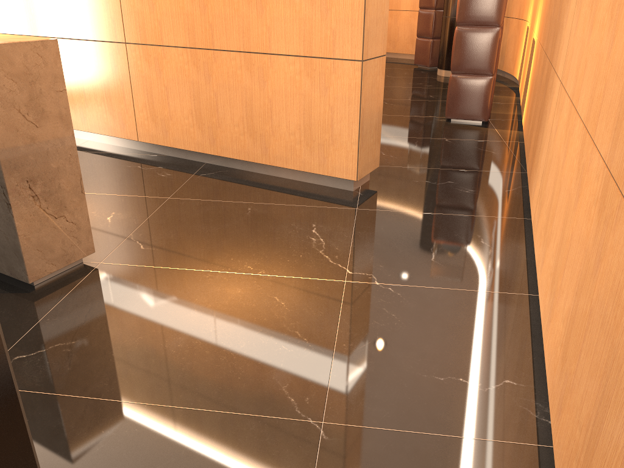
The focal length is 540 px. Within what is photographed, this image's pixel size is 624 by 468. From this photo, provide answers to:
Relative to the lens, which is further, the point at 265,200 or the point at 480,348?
the point at 265,200

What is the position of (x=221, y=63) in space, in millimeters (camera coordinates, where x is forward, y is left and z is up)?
(4086, 684, 1292)

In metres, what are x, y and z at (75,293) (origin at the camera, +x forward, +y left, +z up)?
(2.65, 1.16, -0.29)

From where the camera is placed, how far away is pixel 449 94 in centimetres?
594

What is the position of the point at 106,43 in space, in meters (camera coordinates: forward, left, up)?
(4.58, 1.74, 1.62)

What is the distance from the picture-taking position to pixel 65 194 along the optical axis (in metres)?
2.70

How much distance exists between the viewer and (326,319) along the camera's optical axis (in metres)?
2.46

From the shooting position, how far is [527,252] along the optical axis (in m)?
3.10

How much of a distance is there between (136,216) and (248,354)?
1.70 m

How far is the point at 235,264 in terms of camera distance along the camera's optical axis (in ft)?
9.62

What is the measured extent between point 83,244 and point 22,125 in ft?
2.31

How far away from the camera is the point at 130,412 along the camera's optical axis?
191 centimetres

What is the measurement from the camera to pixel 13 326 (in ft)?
7.82

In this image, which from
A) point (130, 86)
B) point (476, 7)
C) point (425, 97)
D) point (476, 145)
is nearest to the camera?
point (130, 86)

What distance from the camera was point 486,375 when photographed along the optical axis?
2.11 m

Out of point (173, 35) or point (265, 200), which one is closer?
point (265, 200)

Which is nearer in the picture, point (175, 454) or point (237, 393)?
point (175, 454)

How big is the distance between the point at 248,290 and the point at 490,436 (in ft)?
4.32

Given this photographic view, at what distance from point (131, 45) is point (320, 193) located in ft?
6.74

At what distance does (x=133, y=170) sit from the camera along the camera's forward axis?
440 cm

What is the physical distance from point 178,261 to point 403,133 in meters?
3.31

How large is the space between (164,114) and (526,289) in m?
3.24

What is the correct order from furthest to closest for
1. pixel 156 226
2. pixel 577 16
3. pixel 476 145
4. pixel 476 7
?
pixel 476 7 > pixel 476 145 > pixel 156 226 > pixel 577 16
